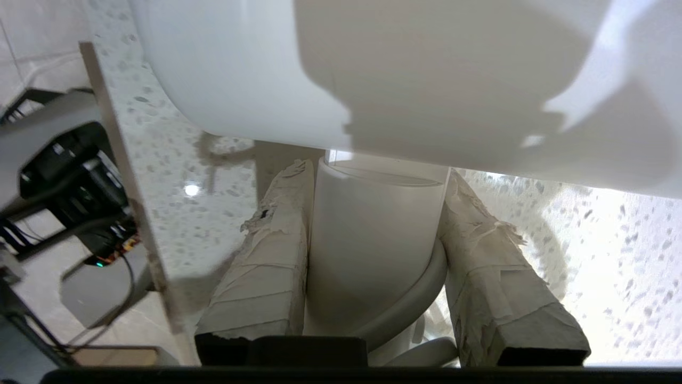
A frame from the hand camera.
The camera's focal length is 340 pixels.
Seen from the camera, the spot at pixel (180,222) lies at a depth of 18 centimetres.
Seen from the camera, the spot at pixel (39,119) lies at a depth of 81 centimetres.
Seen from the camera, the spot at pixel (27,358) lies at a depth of 36 centimetres.
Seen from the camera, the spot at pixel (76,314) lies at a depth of 94 centimetres.
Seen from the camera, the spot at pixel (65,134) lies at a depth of 82 centimetres.
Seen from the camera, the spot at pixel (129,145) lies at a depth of 17 centimetres.
